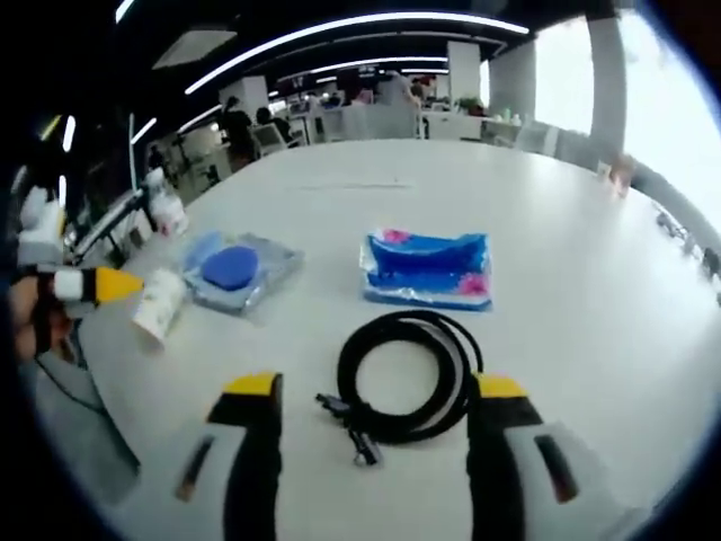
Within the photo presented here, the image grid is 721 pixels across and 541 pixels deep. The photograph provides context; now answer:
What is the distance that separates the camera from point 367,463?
0.114m

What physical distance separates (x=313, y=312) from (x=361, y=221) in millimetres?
179

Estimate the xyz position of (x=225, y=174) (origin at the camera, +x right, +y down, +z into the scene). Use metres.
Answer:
(-2.633, -1.805, 3.412)

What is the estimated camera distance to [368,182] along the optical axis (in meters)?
0.490

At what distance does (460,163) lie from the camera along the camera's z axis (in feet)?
1.882

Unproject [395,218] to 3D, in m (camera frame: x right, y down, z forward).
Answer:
(0.038, -0.085, 0.355)

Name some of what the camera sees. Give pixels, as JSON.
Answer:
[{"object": "coiled cable", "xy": [411, 378]}]

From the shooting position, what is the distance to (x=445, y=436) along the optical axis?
129 millimetres

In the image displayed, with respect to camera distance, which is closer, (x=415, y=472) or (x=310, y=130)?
(x=415, y=472)

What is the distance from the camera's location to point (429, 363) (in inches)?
6.91

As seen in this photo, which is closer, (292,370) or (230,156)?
(292,370)

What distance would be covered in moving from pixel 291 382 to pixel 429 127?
121.62 inches

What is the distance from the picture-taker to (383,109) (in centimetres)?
110.4

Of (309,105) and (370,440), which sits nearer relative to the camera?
(370,440)

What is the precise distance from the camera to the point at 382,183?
474 millimetres

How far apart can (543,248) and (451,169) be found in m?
0.349

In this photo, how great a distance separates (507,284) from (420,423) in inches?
6.89

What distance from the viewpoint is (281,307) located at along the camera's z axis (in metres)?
0.237
